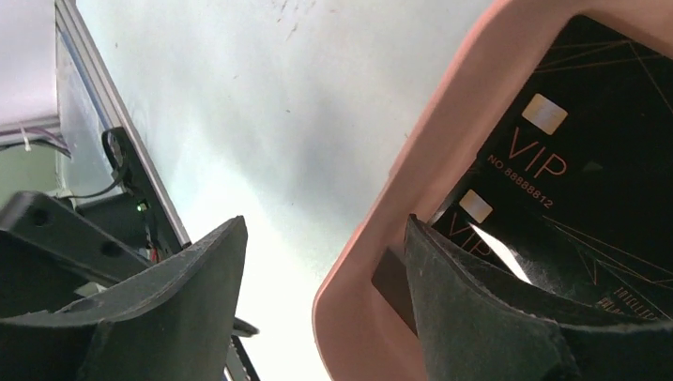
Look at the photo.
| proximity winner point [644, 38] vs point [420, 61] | Point [644, 38]. |
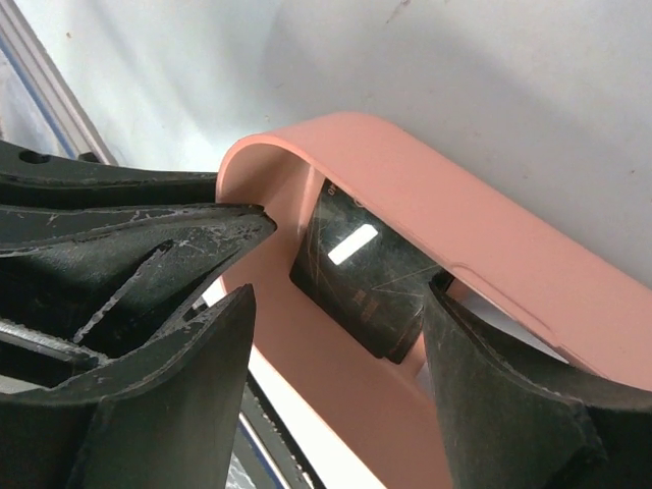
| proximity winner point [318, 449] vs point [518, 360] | Point [518, 360]. |
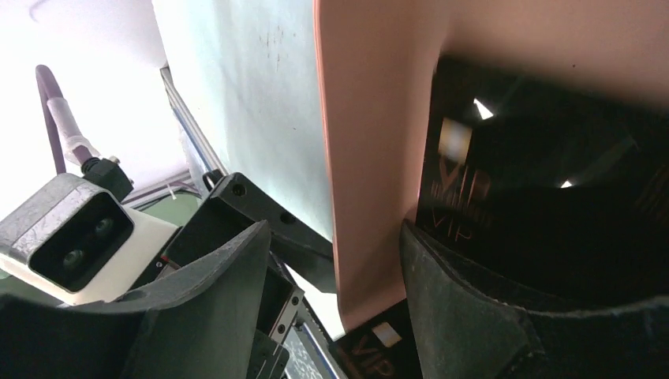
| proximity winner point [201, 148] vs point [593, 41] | Point [593, 41]. |
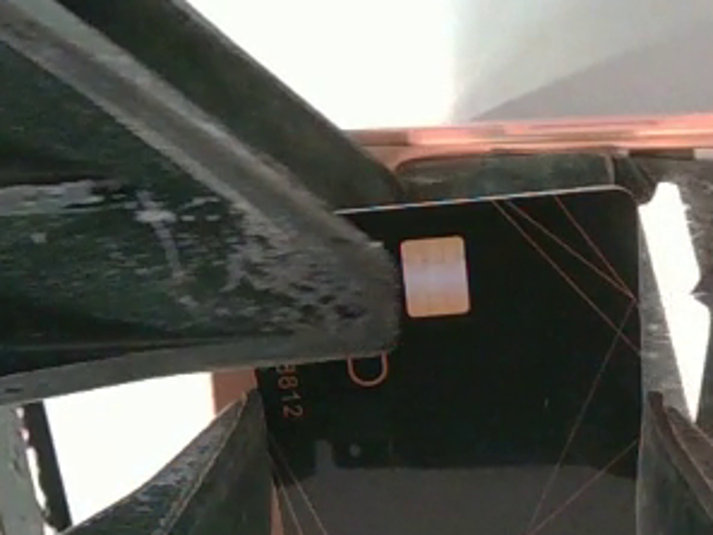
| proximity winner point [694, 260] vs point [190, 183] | Point [190, 183]. |
